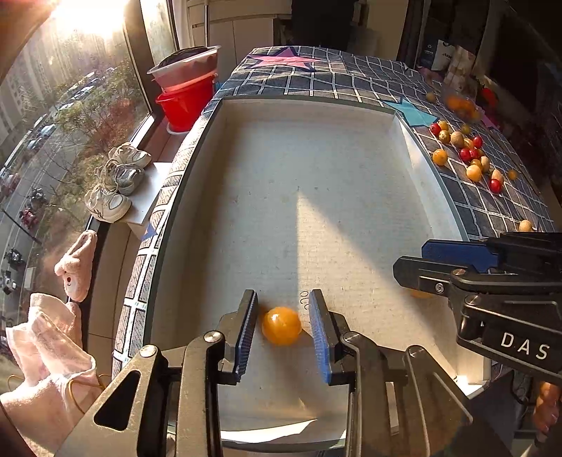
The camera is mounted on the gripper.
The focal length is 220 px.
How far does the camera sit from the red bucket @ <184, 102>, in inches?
I'd say 33.2 inches.
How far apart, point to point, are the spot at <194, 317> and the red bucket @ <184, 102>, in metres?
Around 1.124 metres.
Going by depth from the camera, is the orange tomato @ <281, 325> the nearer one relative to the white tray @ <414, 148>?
Yes.
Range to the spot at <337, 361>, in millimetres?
It's 69 millimetres away.
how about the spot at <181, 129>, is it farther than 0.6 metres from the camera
Yes.
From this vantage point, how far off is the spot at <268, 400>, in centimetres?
About 10.2 centimetres.
